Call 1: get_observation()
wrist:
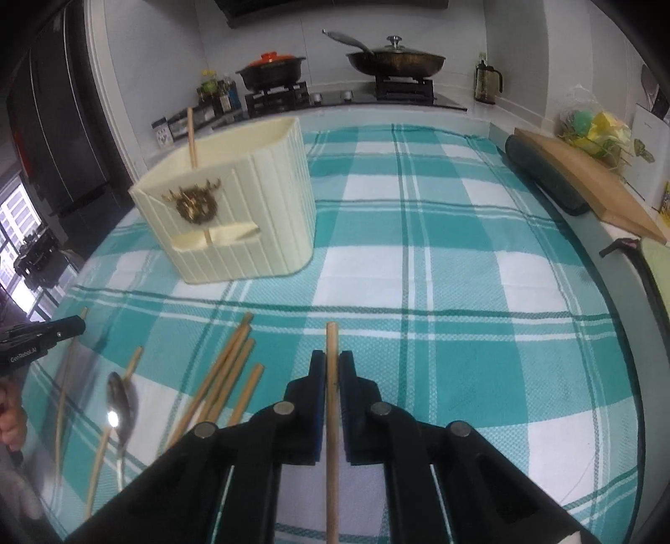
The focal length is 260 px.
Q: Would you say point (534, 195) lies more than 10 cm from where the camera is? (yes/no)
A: yes
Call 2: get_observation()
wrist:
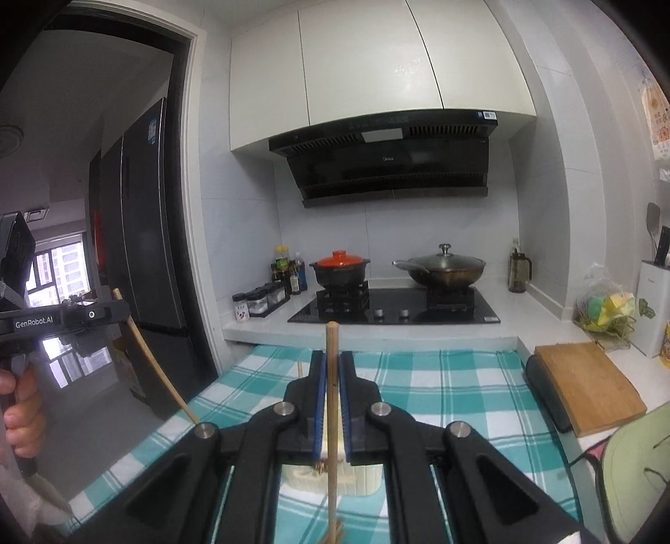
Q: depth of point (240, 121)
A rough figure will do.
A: 89 cm
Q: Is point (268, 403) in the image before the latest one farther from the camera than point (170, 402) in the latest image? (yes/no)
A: no
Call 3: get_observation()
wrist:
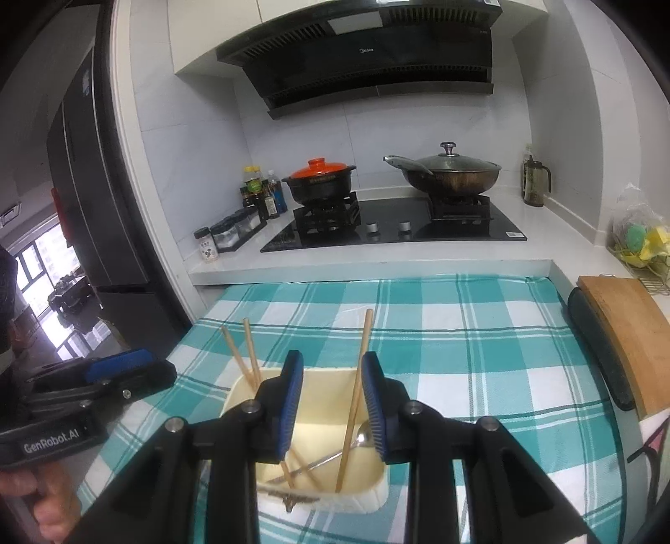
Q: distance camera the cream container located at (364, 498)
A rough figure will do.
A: 14 cm
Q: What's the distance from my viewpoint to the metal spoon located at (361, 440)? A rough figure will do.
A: 27 cm
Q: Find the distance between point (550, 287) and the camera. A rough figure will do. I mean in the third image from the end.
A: 19 cm
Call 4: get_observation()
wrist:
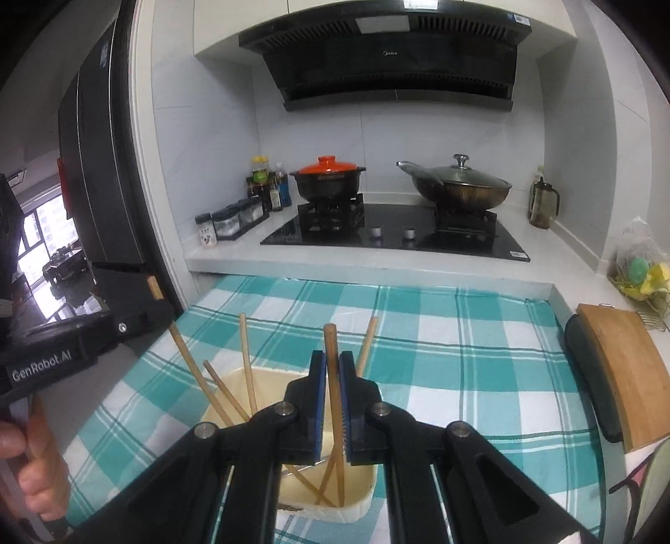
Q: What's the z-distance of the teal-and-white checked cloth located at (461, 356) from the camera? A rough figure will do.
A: 38 cm
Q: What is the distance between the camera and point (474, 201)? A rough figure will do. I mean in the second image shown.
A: 102 cm
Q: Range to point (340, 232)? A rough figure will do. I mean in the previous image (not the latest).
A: 74 cm
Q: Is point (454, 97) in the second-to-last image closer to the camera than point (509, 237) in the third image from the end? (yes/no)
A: yes
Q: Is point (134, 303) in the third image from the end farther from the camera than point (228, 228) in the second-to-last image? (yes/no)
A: yes
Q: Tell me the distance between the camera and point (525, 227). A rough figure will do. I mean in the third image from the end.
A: 89 cm
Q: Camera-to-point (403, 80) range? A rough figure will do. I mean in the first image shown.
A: 61 cm
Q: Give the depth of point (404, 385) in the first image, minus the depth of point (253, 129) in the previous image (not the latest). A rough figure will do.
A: -81 cm
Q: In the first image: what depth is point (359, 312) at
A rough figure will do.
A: 21 cm
